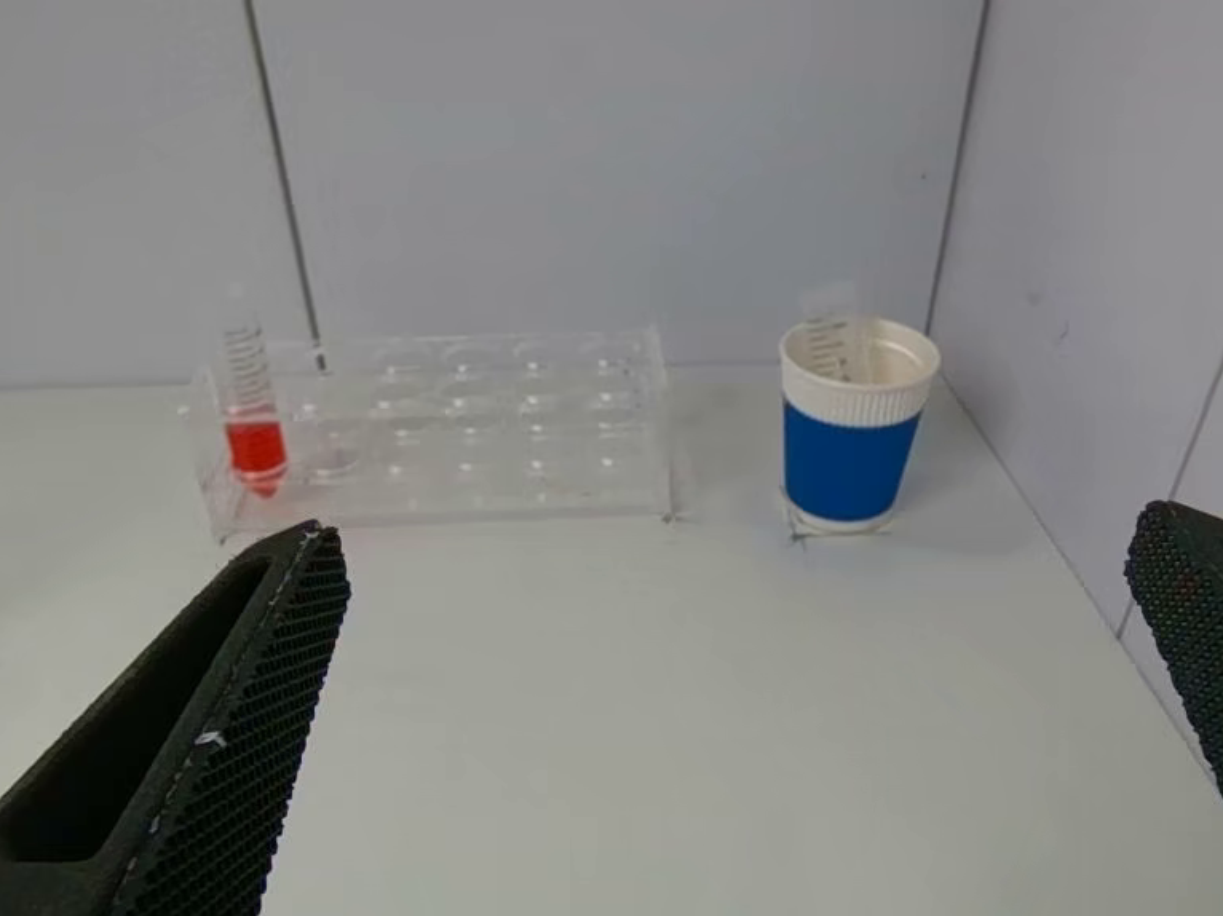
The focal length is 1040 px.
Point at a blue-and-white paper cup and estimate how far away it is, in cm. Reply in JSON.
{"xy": [851, 420], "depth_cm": 48.9}
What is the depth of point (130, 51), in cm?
54.5
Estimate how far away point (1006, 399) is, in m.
0.586
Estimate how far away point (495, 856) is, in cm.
38.2
